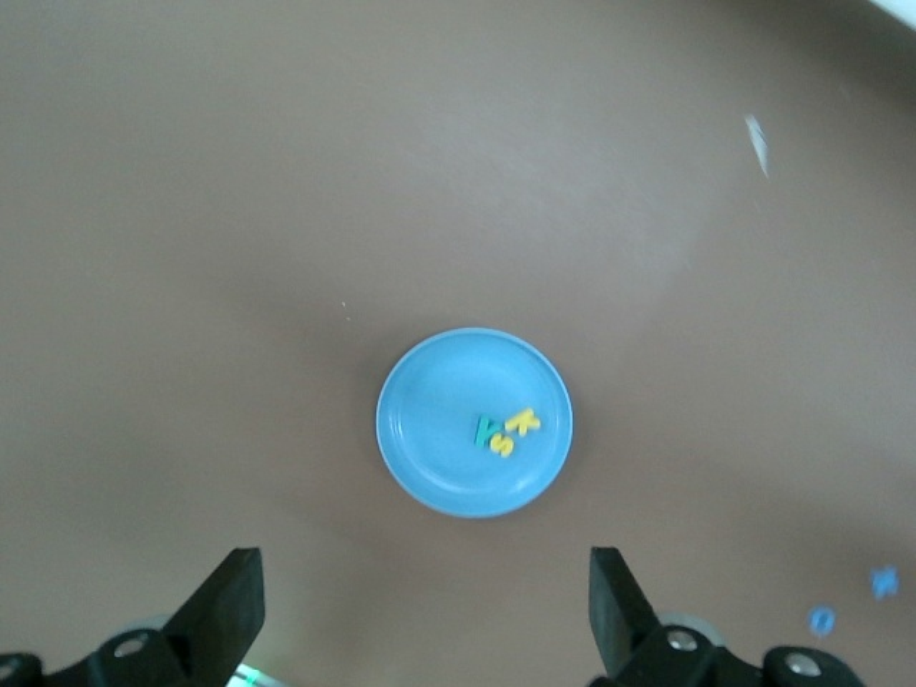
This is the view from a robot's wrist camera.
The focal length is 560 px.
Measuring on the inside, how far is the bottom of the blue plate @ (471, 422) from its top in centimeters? 2.1
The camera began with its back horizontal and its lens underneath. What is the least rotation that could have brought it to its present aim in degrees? 10
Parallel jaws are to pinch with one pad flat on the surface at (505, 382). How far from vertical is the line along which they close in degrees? 1
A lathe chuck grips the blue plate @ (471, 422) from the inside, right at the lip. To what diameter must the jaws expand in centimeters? 18.8
